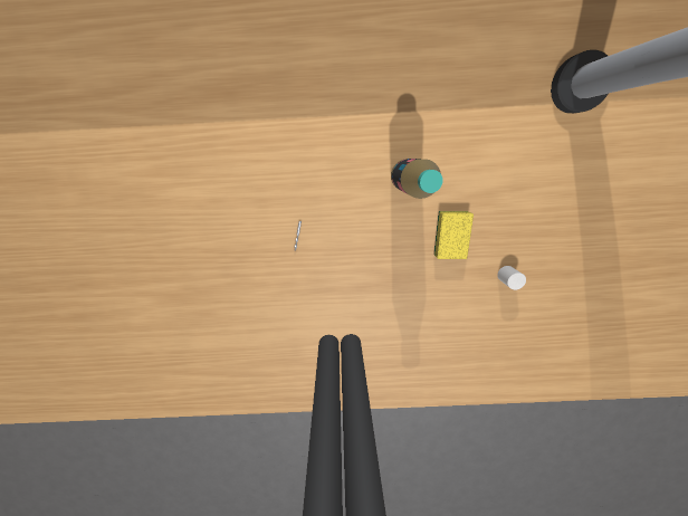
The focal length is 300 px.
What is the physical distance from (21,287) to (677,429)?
3.089 metres

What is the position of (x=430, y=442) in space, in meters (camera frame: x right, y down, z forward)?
(0.531, 1.131, 1.841)

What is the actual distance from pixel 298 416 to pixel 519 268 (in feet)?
5.245

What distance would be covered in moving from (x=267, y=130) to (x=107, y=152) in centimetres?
29.1

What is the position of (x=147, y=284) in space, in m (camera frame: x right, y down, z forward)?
(-0.402, 0.054, 0.613)

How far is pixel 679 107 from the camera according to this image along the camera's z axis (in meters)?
0.518

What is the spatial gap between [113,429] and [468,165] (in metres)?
2.357

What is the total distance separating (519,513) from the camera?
2047 millimetres

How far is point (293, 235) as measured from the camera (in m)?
0.583

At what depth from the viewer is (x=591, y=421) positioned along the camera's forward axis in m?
1.798

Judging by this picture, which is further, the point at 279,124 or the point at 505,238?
the point at 505,238

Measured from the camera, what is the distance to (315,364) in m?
0.678

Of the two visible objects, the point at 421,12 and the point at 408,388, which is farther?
the point at 408,388

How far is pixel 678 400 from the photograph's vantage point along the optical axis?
1752 millimetres

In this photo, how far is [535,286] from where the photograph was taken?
0.622m

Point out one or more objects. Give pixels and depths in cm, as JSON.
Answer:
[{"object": "cylinder", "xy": [512, 277], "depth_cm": 57.2}, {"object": "bottle", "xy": [417, 177], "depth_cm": 41.4}, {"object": "sponge", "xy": [452, 235], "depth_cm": 55.9}]

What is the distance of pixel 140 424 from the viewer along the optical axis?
1.779m

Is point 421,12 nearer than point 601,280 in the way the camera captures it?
Yes
